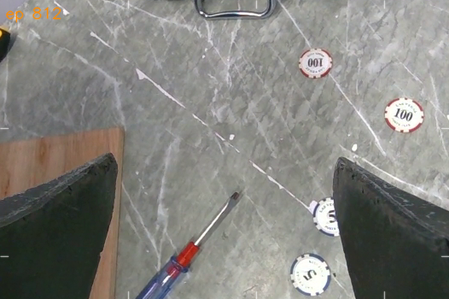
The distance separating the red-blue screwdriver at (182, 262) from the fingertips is 28.7 centimeters.
